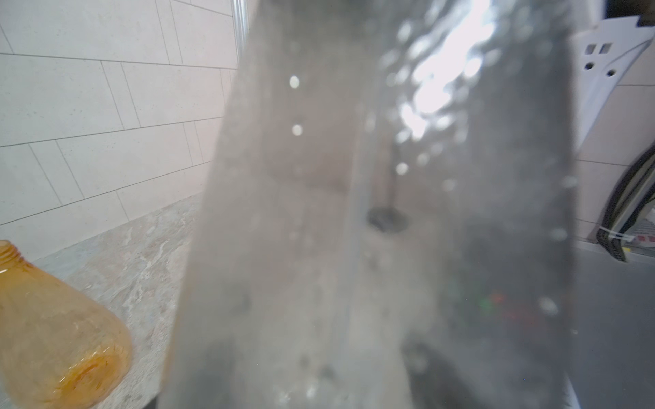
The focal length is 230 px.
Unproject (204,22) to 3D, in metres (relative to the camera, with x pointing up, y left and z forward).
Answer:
(0.486, 0.307, 0.619)

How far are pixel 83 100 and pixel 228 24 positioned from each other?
0.431 m

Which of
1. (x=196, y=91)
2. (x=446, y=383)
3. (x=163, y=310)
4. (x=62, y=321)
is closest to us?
(x=446, y=383)

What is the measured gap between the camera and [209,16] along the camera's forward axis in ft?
2.055

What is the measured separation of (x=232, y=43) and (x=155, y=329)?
2.450 feet

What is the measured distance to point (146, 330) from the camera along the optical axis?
1.037ft

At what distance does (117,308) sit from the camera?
1.126 feet

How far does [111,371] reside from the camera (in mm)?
271

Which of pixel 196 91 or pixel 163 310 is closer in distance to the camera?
pixel 163 310

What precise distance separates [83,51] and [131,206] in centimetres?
31.1

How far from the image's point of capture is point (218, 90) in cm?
70.3

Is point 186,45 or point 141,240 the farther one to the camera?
point 186,45

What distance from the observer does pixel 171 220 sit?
544 mm

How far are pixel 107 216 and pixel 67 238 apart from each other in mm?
86

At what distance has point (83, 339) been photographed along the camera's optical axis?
0.827ft

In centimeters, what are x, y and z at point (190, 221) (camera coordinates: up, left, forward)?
(-1.6, 29.9, 53.9)

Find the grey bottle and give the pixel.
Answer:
(372,212)

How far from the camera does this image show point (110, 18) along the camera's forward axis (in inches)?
18.42
